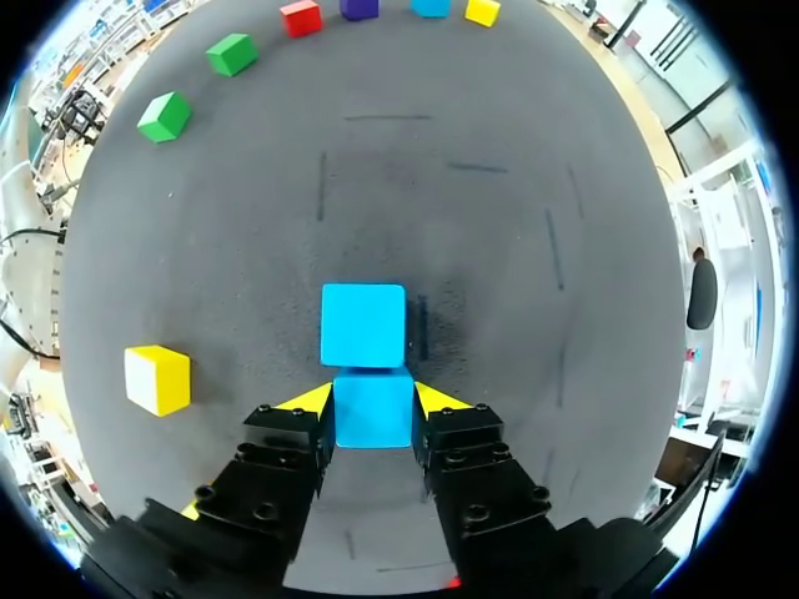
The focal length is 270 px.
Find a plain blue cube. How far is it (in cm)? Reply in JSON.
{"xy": [362, 315], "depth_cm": 9.1}
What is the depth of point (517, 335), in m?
0.12
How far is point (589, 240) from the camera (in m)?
0.13
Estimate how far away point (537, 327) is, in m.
0.12
